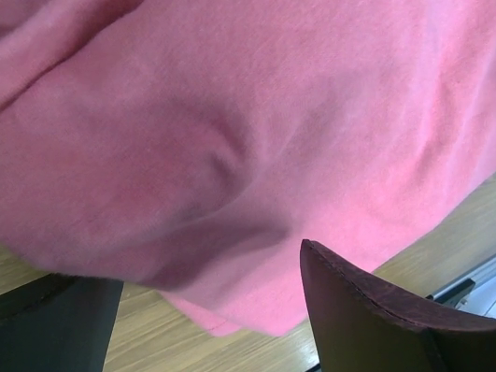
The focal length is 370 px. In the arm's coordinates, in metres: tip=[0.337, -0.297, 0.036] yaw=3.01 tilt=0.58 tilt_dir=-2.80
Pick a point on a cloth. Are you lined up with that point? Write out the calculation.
Cloth: at (181, 127)
Spot straight below the gripper: (212, 247)
Offset right in the image ~ -0.016 m
Offset up in the image ~ 0.061 m
Image right, in the arm's axes = (cos(yaw), sin(yaw)) = (cos(3.01), sin(3.01)) = (-0.991, 0.131)
Image up, in the arm's axes = (-sin(yaw), cos(yaw)) = (-0.131, -0.991)
Move = offset right * image right + offset up * image up = -0.016 * (-0.991, 0.131) + 0.061 * (-0.131, -0.991) = (0.008, -0.063) m
Target = tip + move = (0.337, -0.297) + (0.008, -0.063) = (0.345, -0.360) m
Distance to move = sqrt(0.008**2 + (-0.063)**2) = 0.064 m
Lined up (within 0.02 m)? 0.064 >= 0.02, so no
